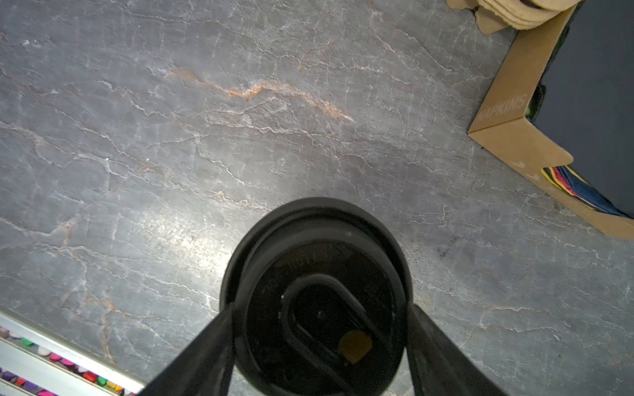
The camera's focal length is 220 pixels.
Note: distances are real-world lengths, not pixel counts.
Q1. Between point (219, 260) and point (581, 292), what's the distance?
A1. roughly 39.9 centimeters

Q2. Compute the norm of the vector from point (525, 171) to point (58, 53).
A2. It's about 45.4 centimeters.

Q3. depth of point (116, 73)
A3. It's 19.9 centimeters away.

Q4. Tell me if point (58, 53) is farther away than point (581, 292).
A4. No

